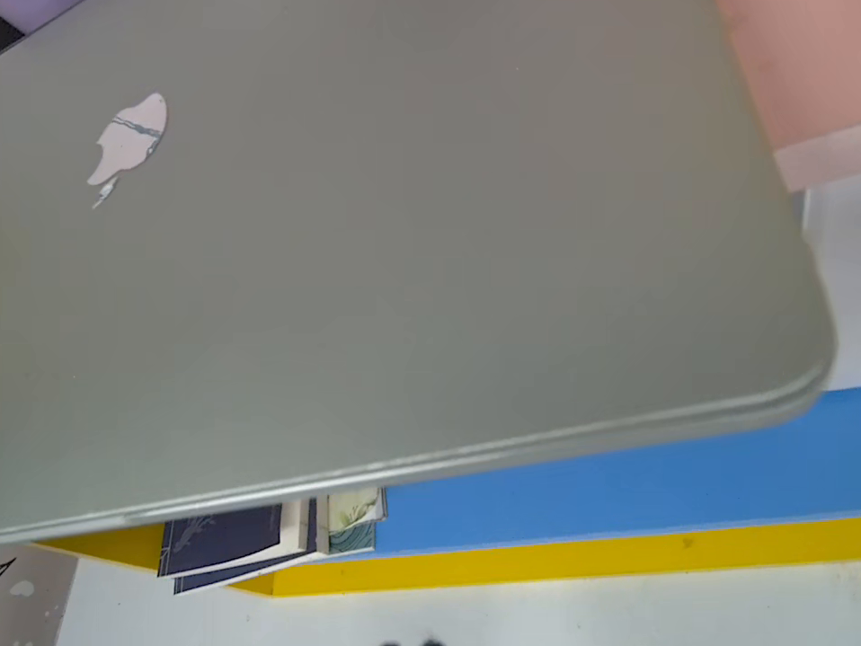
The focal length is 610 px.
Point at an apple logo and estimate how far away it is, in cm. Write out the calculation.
Position in the image: (131, 137)
Opposite edges: (88, 179), (165, 103)
Span in pixels = sqrt((165 - 88)**2 + (179 - 103)**2) = 108 px
Real span ~ 3.3 cm
Distance from the camera = focal length * real span / span in pixels = 610 * 3.3 / 108 = 18.6 cm
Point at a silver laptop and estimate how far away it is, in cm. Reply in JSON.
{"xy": [431, 244], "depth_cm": 11.0}
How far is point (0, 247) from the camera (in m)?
0.196
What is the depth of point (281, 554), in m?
0.406
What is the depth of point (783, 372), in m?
0.074
